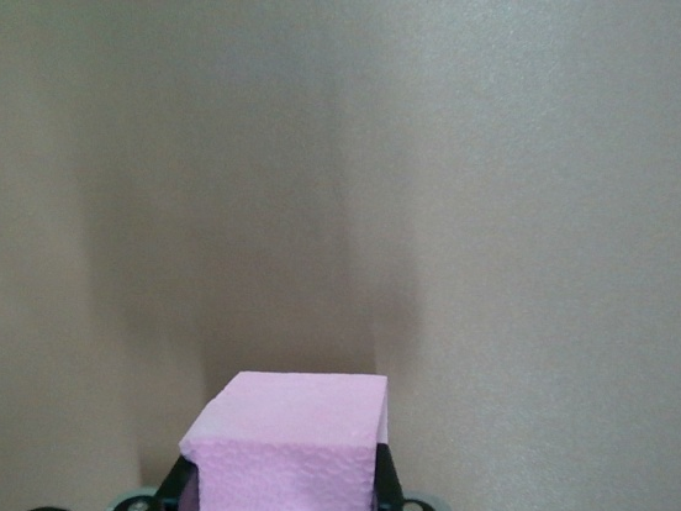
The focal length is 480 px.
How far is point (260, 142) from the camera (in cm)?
20.7
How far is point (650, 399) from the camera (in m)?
0.188
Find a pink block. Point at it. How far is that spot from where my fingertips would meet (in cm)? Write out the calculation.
Where the fingertips would meet: pixel (288, 482), depth ≈ 16.4 cm
Pink block: pixel (280, 447), depth ≈ 13.1 cm
Forward = object depth - fingertip depth = 13.1 - 16.4 = -3.3 cm
Right of the fingertips ≈ 0.0 cm
Down from the fingertips ≈ -2.2 cm
Distance = sqrt(forward^2 + right^2 + down^2) = sqrt((-3.3)^2 + 0.0^2 + (-2.2)^2) = 4.0 cm
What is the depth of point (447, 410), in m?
0.200
